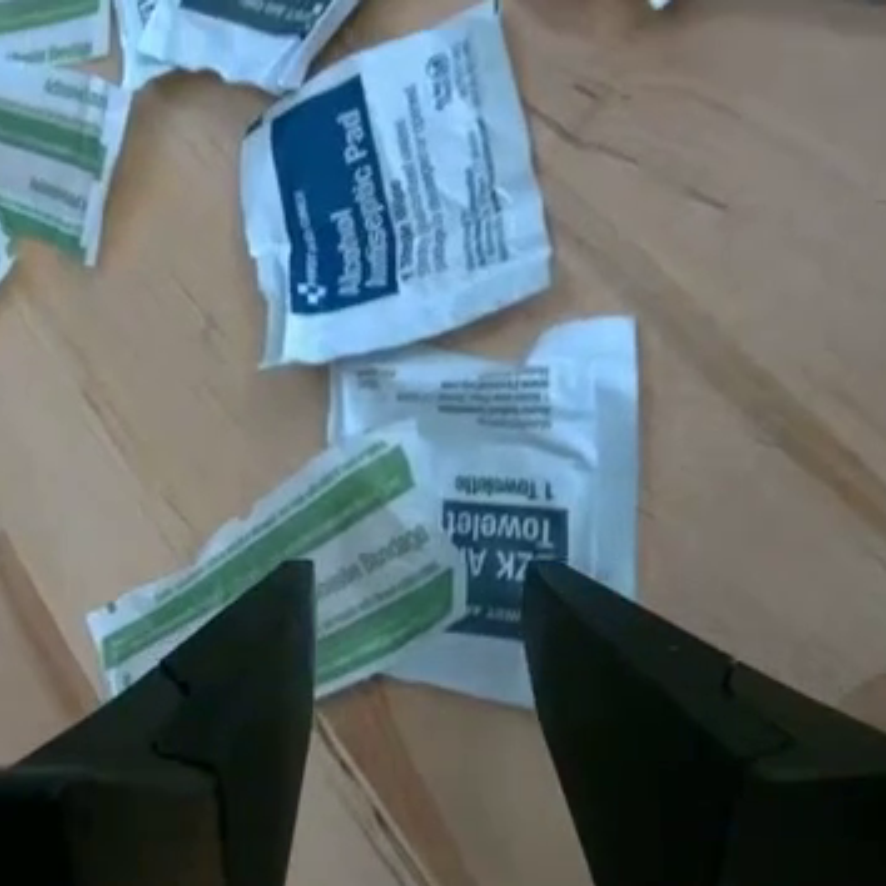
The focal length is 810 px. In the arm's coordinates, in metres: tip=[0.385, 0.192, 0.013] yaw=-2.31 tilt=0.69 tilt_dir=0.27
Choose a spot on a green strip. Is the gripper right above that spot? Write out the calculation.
Green strip: at (364, 491)
Where the gripper would land: (481, 572)
Error right in the image ~ -0.020 m
Error up in the image ~ 0.012 m
Image right, in the arm's axes = (cos(yaw), sin(yaw)) = (cos(-2.31), sin(-2.31)) = (-0.674, -0.739)
Image up, in the arm's axes = (-sin(yaw), cos(yaw)) = (0.739, -0.674)
Move = error right * image right + error up * image up = -0.020 * (-0.674, -0.739) + 0.012 * (0.739, -0.674) = (0.022, 0.007) m
Goal = tip + move = (0.385, 0.192) + (0.022, 0.007) = (0.407, 0.199) m
Length of the move = sqrt(0.022**2 + 0.007**2) = 0.023 m
Lined up (within 0.02 m)? 0.023 >= 0.02, so no
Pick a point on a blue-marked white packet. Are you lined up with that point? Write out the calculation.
Blue-marked white packet: at (396, 229)
Where the gripper would land: (481, 572)
Error right in the image ~ -0.013 m
Error up in the image ~ 0.053 m
Image right, in the arm's axes = (cos(yaw), sin(yaw)) = (cos(-2.31), sin(-2.31)) = (-0.674, -0.739)
Image up, in the arm's axes = (-sin(yaw), cos(yaw)) = (0.739, -0.674)
Move = error right * image right + error up * image up = -0.013 * (-0.674, -0.739) + 0.053 * (0.739, -0.674) = (0.048, -0.026) m
Goal = tip + move = (0.385, 0.192) + (0.048, -0.026) = (0.433, 0.166) m
Length of the move = sqrt(0.048**2 + (-0.026)**2) = 0.055 m
Lined up (within 0.02 m)? 0.055 >= 0.02, so no
